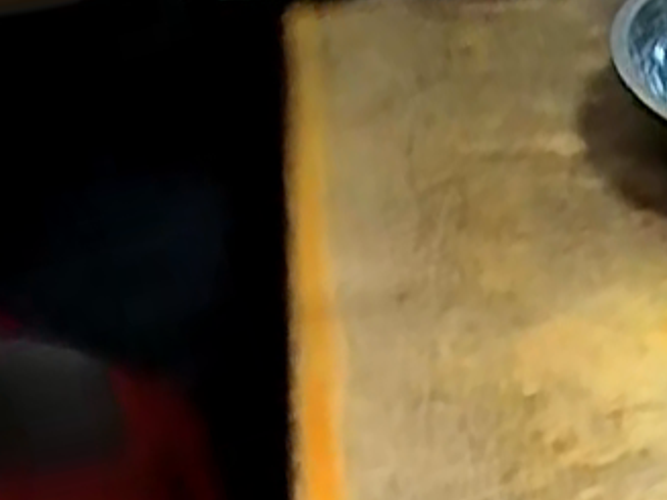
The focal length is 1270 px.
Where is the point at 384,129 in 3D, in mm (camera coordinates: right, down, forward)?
(27, -63, 669)

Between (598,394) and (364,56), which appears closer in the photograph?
(598,394)

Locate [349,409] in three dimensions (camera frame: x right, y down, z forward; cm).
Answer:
(0.7, 6.5, 51.9)

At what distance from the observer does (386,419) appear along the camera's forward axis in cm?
51.4

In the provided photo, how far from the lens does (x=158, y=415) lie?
1064mm

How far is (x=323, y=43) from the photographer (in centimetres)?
74.0

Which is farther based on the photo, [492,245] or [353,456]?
[492,245]

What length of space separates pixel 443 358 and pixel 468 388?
0.067ft

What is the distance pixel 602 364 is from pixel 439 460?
9.0cm

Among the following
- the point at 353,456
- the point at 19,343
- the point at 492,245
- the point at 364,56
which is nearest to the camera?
the point at 353,456

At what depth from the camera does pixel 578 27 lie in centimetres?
76.4

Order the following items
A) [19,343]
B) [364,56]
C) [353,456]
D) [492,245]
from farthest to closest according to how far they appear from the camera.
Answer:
1. [19,343]
2. [364,56]
3. [492,245]
4. [353,456]

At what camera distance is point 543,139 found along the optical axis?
0.663 m

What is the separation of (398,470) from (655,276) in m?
0.167

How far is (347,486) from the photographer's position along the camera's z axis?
0.489 m

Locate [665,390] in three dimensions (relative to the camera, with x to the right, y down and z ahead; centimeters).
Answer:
(13.9, 5.9, 52.0)

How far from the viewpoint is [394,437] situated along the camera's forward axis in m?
0.504

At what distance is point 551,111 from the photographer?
0.681 m

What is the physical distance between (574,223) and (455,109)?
0.102m

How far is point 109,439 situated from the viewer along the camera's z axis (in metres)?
1.088

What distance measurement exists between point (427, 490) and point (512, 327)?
0.341 feet

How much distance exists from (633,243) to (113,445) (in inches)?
24.43
